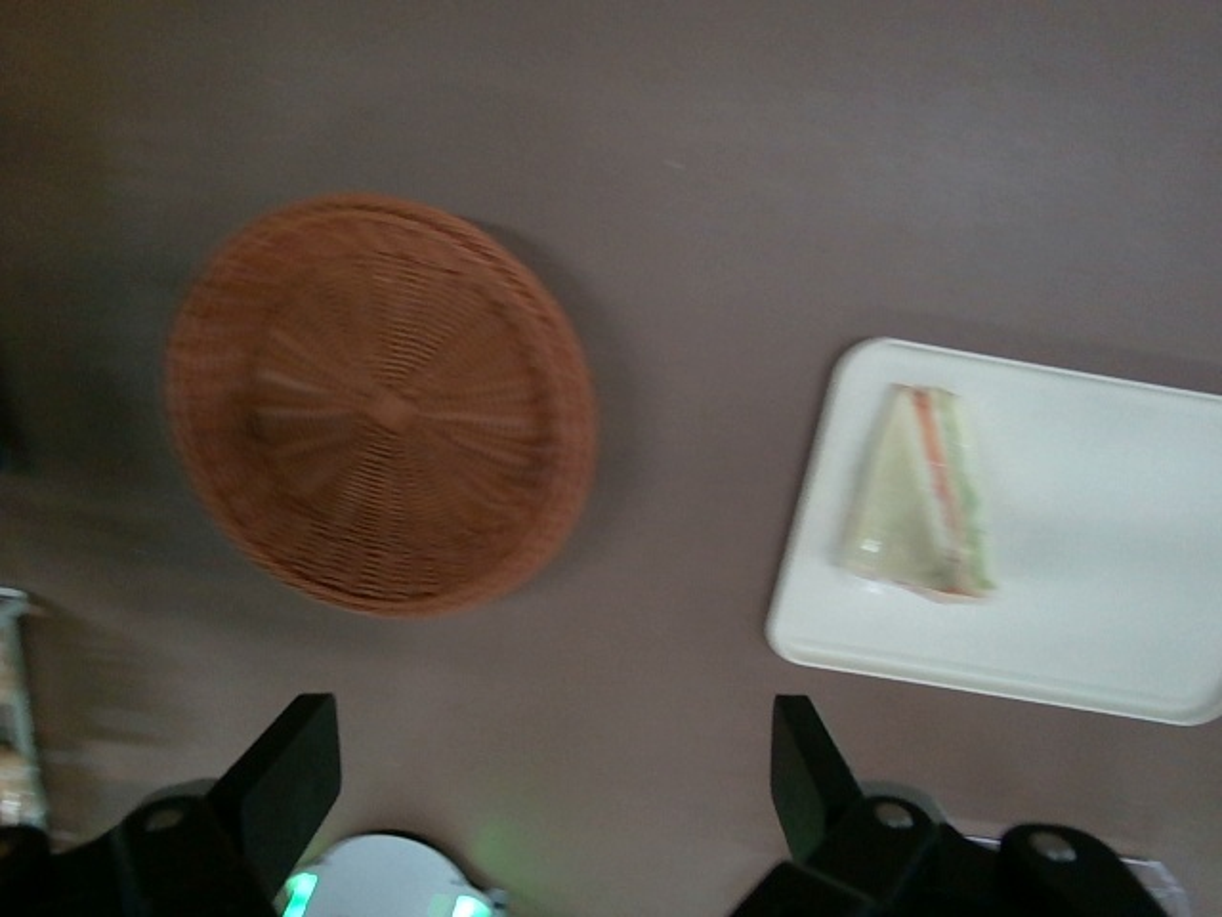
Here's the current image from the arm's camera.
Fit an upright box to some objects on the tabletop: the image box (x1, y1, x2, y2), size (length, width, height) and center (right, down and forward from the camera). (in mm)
brown wicker basket: [166, 195, 596, 615], [285, 279, 57], [-157, -33, 522] mm

